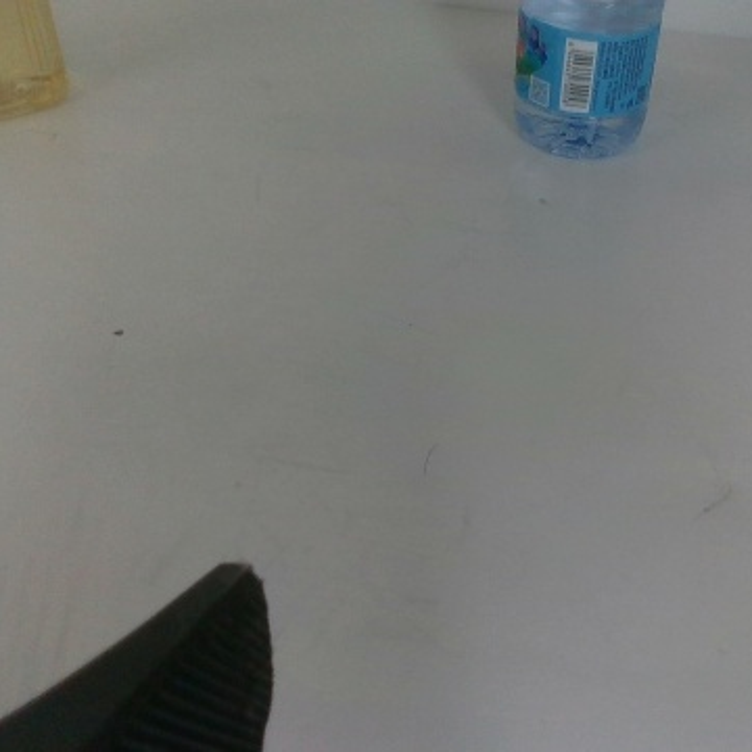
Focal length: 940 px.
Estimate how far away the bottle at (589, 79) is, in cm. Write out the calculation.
True size ~ 6.4 cm
Opposite edges: (517, 79), (650, 79)
Size in the image = 650 - 517 = 133 px
Depth = focal length * true size / size in the image = 940 * 6.4 / 133 = 45.2 cm
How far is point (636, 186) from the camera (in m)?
0.452
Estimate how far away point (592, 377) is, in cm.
34.5
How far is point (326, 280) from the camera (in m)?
0.376
